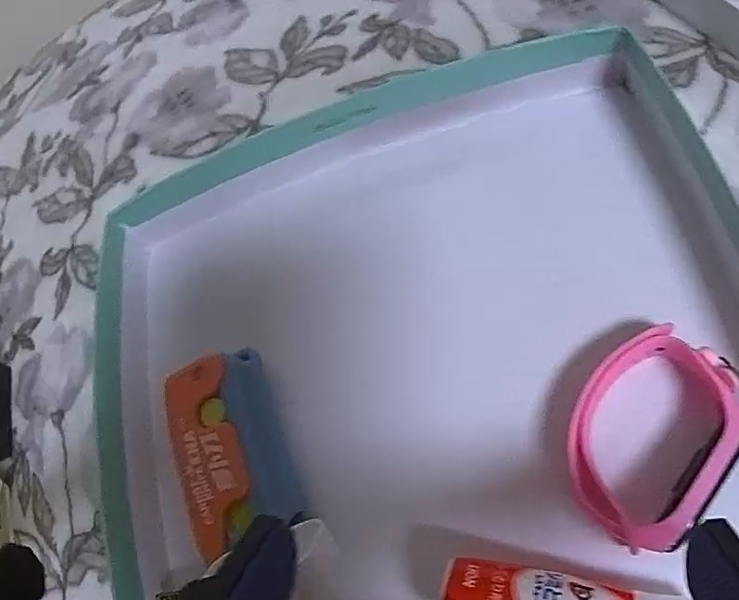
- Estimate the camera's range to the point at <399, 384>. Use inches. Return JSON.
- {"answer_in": 7.4}
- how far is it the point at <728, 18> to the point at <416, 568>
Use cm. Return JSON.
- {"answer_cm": 25.2}
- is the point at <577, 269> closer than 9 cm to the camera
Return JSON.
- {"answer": false}
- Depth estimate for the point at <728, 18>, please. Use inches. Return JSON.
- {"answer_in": 7.5}
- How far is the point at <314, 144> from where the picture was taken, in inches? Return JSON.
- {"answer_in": 8.9}
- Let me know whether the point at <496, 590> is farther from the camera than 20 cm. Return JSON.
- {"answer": false}
